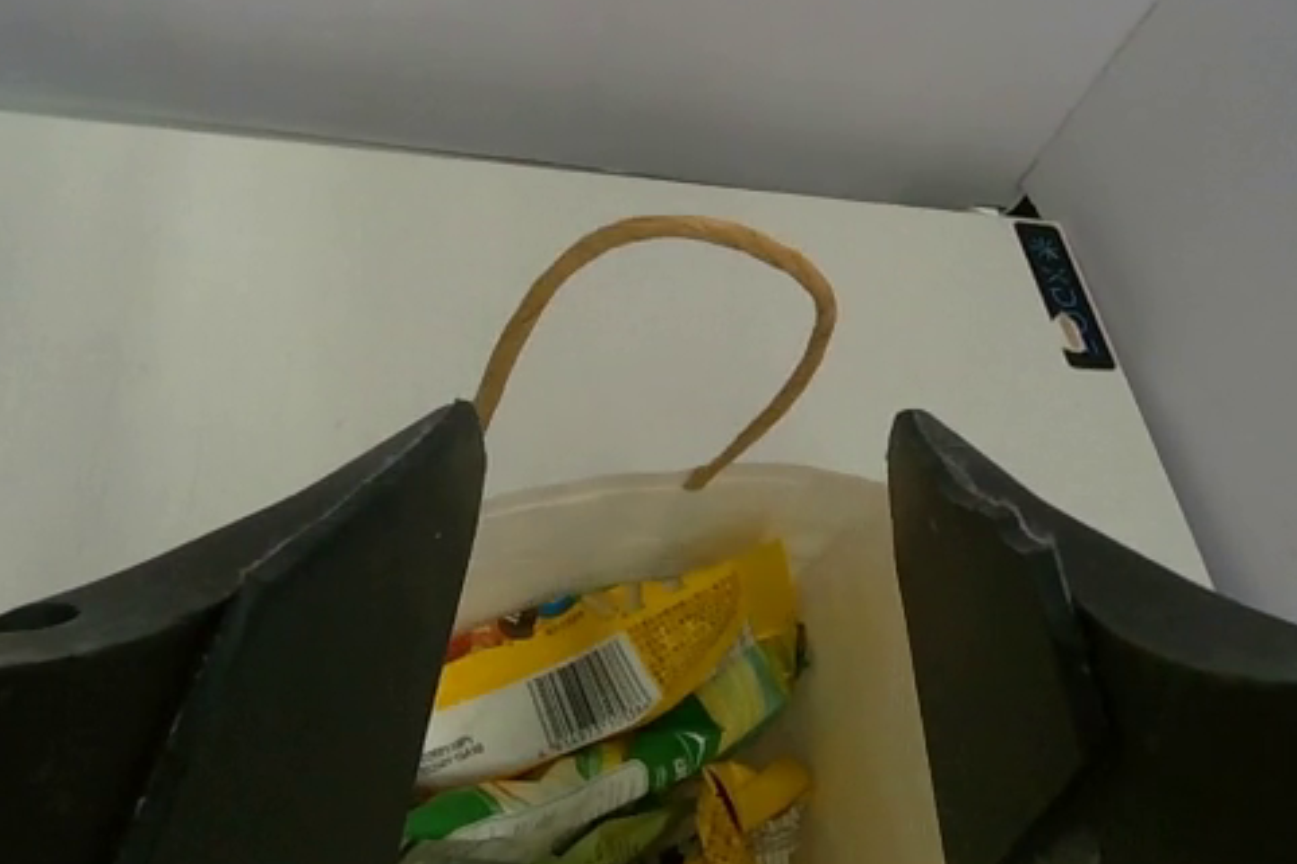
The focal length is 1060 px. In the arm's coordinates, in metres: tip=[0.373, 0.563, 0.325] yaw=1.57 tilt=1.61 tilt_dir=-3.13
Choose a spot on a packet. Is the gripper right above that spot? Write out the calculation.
Packet: pixel (561, 676)
Where the gripper would land: (492, 767)
Offset right in the image ≈ 0.013 m
Offset up in the image ≈ 0.021 m
Image right, in the arm's axes = (cos(yaw), sin(yaw)) = (cos(1.57), sin(1.57)) = (0.001, 1.000)
Image up, in the arm's axes = (-sin(yaw), cos(yaw)) = (-1.000, 0.001)
Move = offset right × image right + offset up × image up = 0.013 × (0.001, 1.000) + 0.021 × (-1.000, 0.001) = (-0.021, 0.013) m
New position = tip + move = (0.373, 0.563) + (-0.021, 0.013) = (0.352, 0.576) m
Length of the move = √((-0.021)² + 0.013²) = 0.025 m
Lined up (within 0.02 m)? 0.025 ≥ 0.02, so no
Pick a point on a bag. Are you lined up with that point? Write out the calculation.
Bag: pixel (550, 542)
Where the gripper would land: (492, 767)
Offset right in the image ≈ 0.001 m
Offset up in the image ≈ 0.041 m
Image right, in the arm's axes = (cos(yaw), sin(yaw)) = (cos(1.57), sin(1.57)) = (0.001, 1.000)
Image up, in the arm's axes = (-sin(yaw), cos(yaw)) = (-1.000, 0.001)
Move = offset right × image right + offset up × image up = 0.001 × (0.001, 1.000) + 0.041 × (-1.000, 0.001) = (-0.041, 0.001) m
New position = tip + move = (0.373, 0.563) + (-0.041, 0.001) = (0.332, 0.564) m
Length of the move = √((-0.041)² + 0.001²) = 0.041 m
Lined up (within 0.02 m)? 0.041 ≥ 0.02, so no
